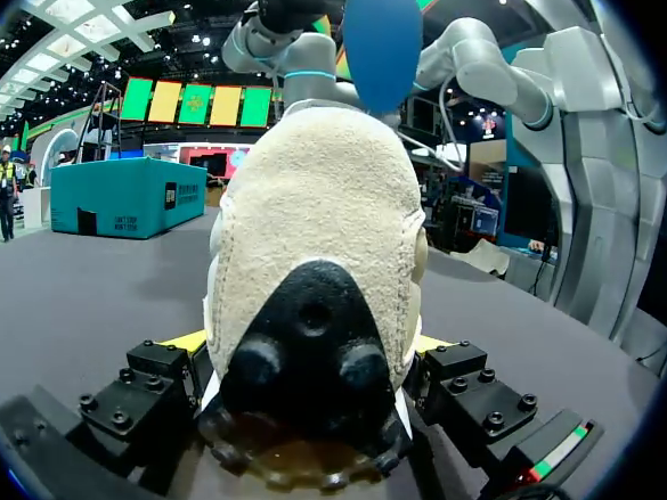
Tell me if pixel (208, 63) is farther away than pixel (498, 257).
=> Yes
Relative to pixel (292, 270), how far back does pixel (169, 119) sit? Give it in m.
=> Approx. 3.94 metres
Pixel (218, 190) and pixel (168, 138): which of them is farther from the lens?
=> Pixel (168, 138)
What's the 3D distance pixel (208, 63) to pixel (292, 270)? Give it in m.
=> Approx. 6.52 metres
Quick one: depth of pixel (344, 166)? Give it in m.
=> Approx. 0.07 metres
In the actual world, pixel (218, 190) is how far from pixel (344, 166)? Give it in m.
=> Approx. 3.20 metres
